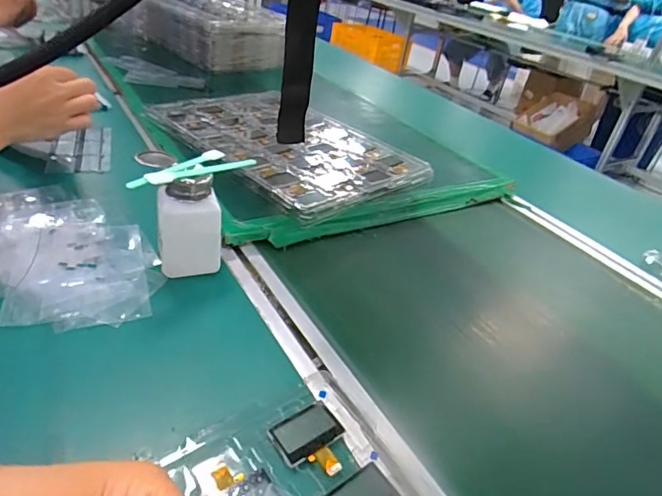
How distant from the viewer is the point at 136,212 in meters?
0.518

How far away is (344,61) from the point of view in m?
1.315

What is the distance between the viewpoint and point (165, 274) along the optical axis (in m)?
0.433

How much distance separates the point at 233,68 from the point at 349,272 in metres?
0.659

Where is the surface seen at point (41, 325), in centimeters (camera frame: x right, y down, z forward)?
(-22.9, 6.1, 37.2)

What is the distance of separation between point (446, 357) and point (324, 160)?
1.055 ft

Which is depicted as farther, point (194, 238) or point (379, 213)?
point (379, 213)

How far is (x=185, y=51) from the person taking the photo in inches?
38.65

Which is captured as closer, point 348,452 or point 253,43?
point 348,452

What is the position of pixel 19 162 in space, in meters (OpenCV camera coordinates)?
(-0.386, -0.106, 0.572)

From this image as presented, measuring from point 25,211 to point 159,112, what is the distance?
0.871 ft

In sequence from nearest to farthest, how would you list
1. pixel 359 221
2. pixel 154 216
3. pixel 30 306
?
pixel 30 306 < pixel 154 216 < pixel 359 221

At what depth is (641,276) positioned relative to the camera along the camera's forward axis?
59.3cm

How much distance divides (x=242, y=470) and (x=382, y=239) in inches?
12.85

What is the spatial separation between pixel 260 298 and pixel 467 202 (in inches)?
14.47

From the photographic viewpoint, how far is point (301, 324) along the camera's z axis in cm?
42.8

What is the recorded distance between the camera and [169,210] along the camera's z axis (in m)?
0.405

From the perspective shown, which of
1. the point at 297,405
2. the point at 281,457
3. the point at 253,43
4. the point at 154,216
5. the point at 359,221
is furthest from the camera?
the point at 253,43

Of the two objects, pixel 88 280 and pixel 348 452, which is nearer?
pixel 348 452

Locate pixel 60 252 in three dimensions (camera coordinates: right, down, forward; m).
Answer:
(-0.255, 0.003, 0.442)

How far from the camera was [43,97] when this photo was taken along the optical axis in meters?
0.473

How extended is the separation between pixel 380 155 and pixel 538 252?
25.9 centimetres

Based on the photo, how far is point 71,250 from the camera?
44.7 cm
